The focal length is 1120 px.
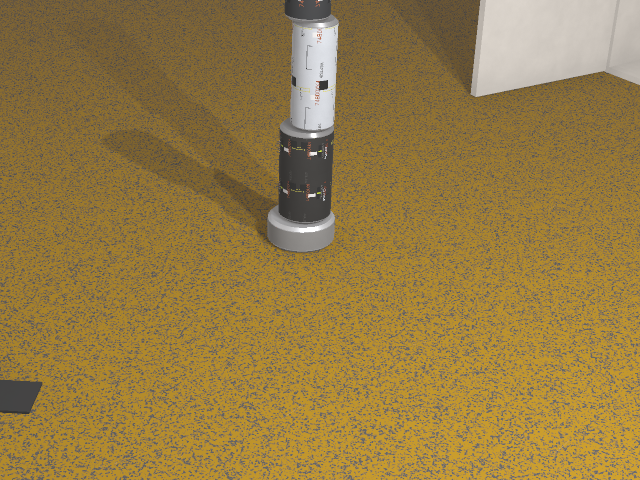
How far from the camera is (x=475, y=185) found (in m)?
1.59

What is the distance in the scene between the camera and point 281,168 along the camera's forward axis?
1371 mm

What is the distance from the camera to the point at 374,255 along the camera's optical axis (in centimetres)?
139.9

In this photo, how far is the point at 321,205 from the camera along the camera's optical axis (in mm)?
1382

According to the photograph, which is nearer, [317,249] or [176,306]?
[176,306]

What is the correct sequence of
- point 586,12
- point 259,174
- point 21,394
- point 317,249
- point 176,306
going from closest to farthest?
point 21,394 < point 176,306 < point 317,249 < point 259,174 < point 586,12

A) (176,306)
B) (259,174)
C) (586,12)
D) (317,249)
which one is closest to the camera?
(176,306)

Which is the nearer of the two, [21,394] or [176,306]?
[21,394]

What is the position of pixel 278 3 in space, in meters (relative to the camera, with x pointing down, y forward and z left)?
(-0.497, 2.353, 0.087)

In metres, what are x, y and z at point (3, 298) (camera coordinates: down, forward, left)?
(0.067, 1.279, 0.362)

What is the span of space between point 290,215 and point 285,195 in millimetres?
26

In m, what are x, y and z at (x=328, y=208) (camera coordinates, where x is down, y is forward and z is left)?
(-0.039, 1.397, -0.011)

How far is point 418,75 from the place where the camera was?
1.99m

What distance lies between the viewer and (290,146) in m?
1.34

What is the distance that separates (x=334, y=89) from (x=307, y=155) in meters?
0.09

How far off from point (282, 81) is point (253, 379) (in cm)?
88.7

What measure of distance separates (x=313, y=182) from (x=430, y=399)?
34.5 centimetres

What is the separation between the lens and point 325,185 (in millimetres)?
1373

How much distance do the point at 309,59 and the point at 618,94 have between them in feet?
2.75

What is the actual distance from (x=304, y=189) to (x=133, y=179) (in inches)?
12.57

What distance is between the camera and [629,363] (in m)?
1.21

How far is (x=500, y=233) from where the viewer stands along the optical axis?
1.46m

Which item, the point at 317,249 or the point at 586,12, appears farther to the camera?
the point at 586,12
